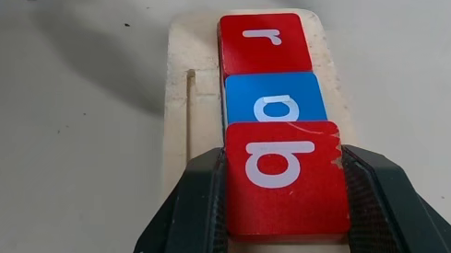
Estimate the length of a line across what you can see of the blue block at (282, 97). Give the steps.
Real span: about 3.0 cm
Opposite edges: (226, 100), (321, 95)
Span in the image = sqrt((321 - 226)^2 + (100 - 95)^2) = 95 px
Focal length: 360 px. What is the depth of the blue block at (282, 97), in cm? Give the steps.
Distance from the camera = focal length * real span / span in the image = 360 * 3.0 / 95 = 11.4 cm
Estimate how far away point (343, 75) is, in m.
0.132
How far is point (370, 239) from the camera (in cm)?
7.4
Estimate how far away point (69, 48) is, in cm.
13.8
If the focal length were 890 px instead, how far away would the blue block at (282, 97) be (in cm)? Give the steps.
Distance from the camera = focal length * real span / span in the image = 890 * 3.0 / 95 = 28.1 cm
